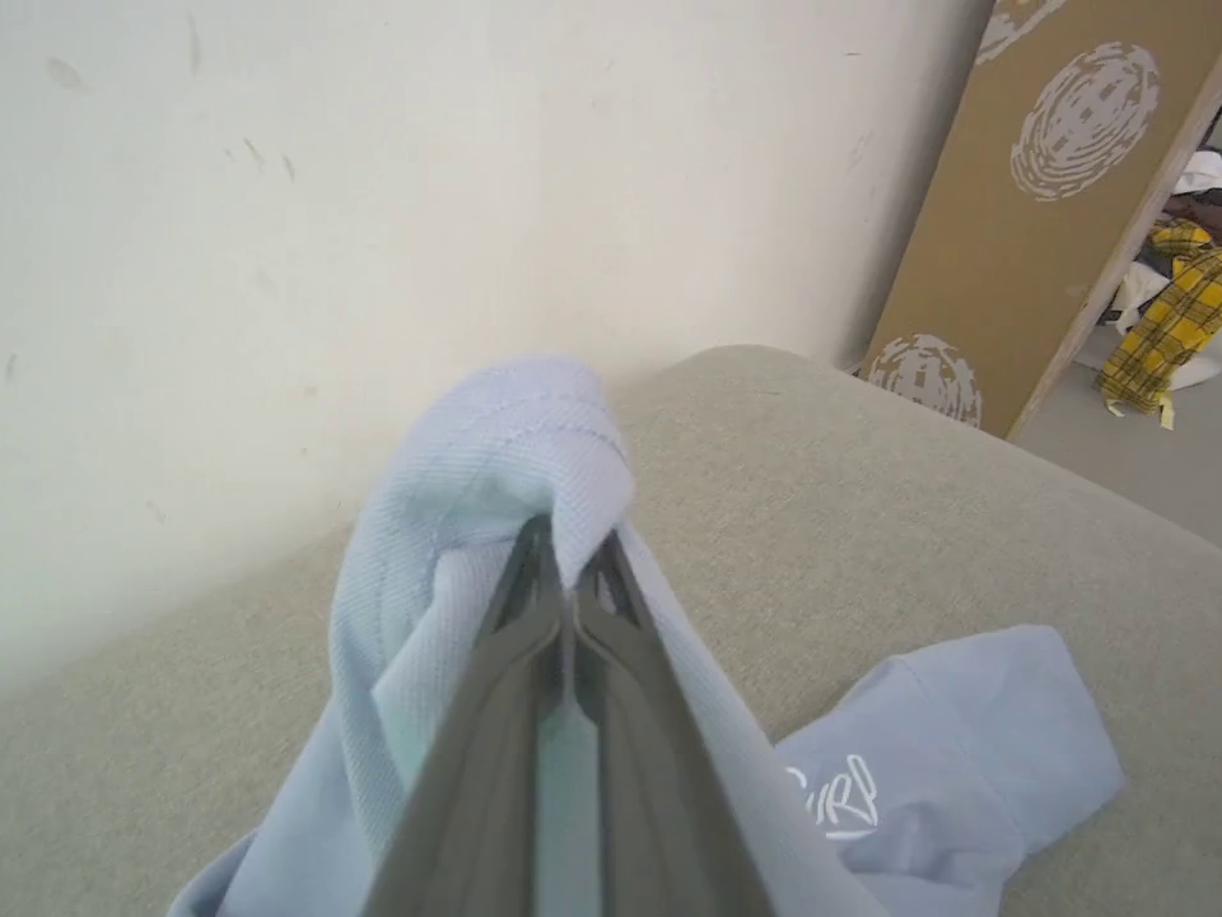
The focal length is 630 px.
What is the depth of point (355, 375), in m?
0.48
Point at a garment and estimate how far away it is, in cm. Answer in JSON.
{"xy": [956, 762], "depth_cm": 25.6}
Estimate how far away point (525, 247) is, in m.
0.52
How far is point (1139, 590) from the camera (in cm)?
37.8
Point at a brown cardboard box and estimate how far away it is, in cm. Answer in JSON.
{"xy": [1104, 74], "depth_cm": 68.1}
